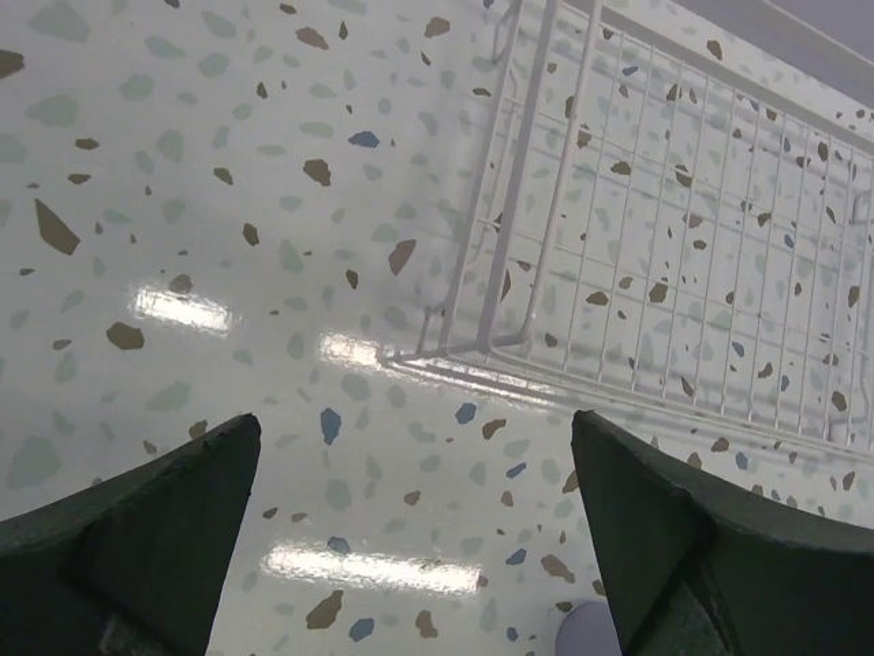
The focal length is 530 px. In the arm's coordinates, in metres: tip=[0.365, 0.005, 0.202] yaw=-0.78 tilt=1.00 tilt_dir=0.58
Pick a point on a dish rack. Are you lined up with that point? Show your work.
Dish rack: pixel (665, 242)
Spot straight below the gripper: (331, 407)
Offset right in the picture ≈ 0.259 m
Offset up in the picture ≈ 0.129 m
Picture right, in the arm's axes = (cos(yaw), sin(yaw)) = (cos(-0.78), sin(-0.78)) = (0.711, -0.703)
Picture up, in the arm's axes = (-sin(yaw), cos(yaw)) = (0.703, 0.711)
Move = offset right · picture right + offset up · picture up = 0.259 · (0.711, -0.703) + 0.129 · (0.703, 0.711) = (0.275, -0.090) m
Target = tip + move = (0.365, 0.005) + (0.275, -0.090) = (0.640, -0.085) m
Distance to move = √(0.275² + (-0.090)²) = 0.289 m
Lined up (within 0.02 m)? 0.289 ≥ 0.02, so no
